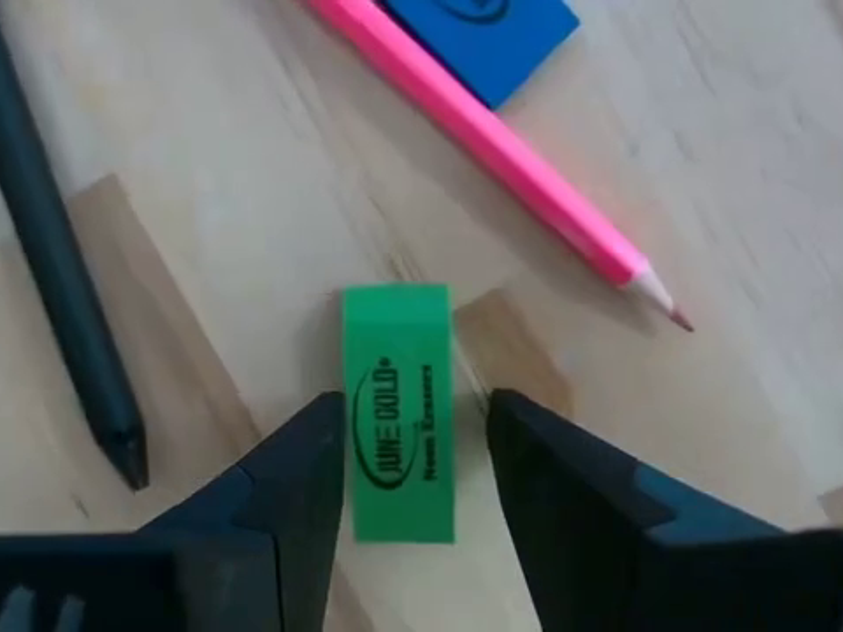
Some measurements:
Which side of the fingers is the black pen at (120, 415) on, and how far over? -> I'd say 2.3 in to the left.
How far ahead of the fingertips is the blue eraser at (490, 37), measured along the gripper's pointing direction? -> Still 0.3 in.
how far left or right do the fingers have to go to be in line with the pink pencil at (392, 51) -> Close to 0.3 in to the left.
Report fingertip-to-green eraser at (397, 315) range. -> It's 1.0 in.
How far to the left or right of where the gripper is pointing is the blue eraser at (490, 37)? -> Estimate: 0.4 in to the right.
